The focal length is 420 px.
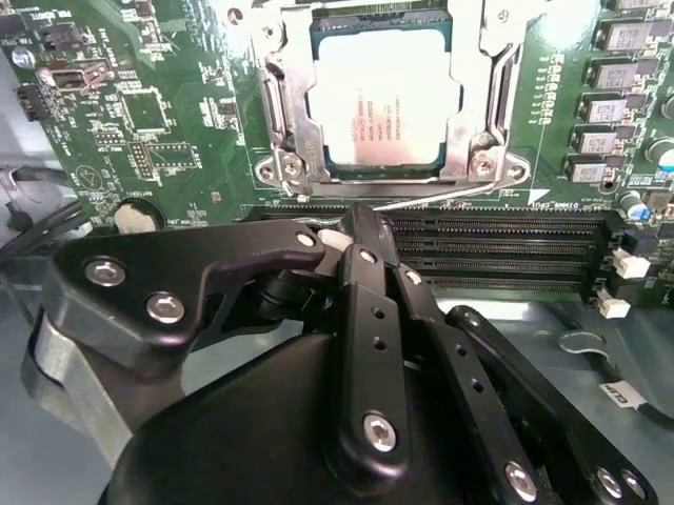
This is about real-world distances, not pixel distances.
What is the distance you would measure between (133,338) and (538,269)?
159mm

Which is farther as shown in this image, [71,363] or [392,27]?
[392,27]

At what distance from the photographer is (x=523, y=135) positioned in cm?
14.3

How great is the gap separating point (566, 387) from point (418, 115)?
11.6cm

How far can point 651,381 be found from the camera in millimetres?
151

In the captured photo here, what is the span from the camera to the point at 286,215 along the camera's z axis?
0.580 feet

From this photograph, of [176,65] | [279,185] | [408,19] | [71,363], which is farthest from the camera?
[279,185]

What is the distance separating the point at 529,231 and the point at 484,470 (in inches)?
4.72

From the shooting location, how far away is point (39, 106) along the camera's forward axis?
166mm

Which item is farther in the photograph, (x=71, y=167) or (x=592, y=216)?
(x=71, y=167)

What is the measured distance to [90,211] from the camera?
19.9 centimetres

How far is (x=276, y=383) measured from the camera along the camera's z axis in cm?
7.2

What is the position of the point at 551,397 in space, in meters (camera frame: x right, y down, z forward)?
(0.049, 0.034, 0.095)

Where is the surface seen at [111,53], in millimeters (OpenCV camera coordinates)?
(-82, -72, 151)

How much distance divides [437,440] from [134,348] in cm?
5.4

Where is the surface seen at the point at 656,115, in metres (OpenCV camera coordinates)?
(0.103, -0.043, 0.132)

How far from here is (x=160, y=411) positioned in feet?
0.203

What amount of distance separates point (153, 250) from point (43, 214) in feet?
0.632

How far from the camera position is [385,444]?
61mm

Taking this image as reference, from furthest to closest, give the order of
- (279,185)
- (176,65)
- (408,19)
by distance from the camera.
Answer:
(279,185) → (176,65) → (408,19)

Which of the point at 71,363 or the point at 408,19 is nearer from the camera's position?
the point at 71,363

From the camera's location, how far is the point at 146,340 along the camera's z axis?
64mm

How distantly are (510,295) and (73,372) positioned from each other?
0.168 metres
